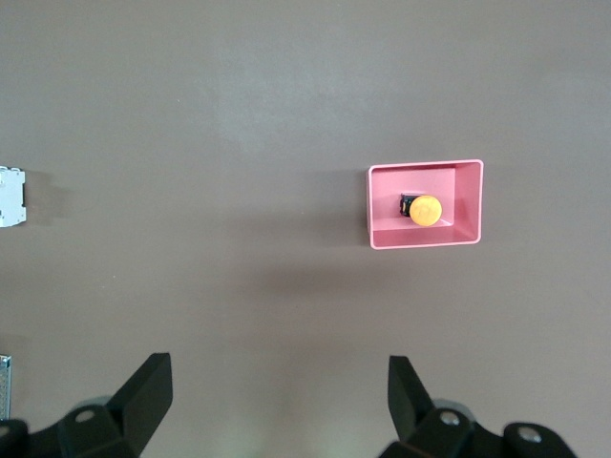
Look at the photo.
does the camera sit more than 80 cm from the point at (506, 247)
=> nope
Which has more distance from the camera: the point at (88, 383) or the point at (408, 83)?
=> the point at (88, 383)
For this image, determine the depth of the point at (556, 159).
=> approximately 52.8 cm
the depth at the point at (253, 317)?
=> approximately 57.6 cm
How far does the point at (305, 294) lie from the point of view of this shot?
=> approximately 56.9 cm
